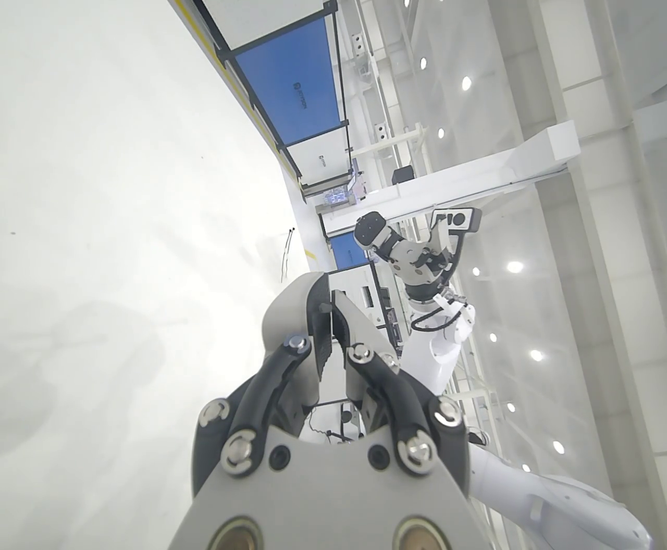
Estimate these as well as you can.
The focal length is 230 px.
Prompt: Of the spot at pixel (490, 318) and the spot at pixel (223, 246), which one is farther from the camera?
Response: spot at pixel (490, 318)

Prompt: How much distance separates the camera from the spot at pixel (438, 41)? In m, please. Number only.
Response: 3.65

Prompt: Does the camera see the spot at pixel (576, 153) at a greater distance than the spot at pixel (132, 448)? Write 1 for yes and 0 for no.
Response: 1

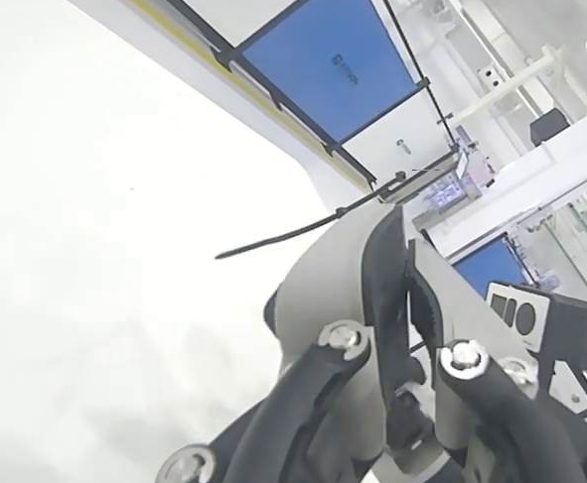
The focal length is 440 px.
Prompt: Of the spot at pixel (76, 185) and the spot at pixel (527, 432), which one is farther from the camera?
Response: spot at pixel (76, 185)

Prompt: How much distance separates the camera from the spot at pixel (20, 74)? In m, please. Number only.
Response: 0.34

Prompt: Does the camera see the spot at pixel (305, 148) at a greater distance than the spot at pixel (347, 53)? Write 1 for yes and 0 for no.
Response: 1

